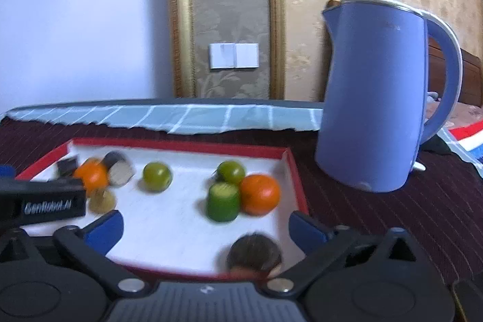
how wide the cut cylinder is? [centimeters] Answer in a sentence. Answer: To fit around the cut cylinder, the fingers should spread 3.3cm.
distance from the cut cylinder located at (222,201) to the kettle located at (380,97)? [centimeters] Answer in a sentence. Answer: The distance of the cut cylinder from the kettle is about 21.0cm.
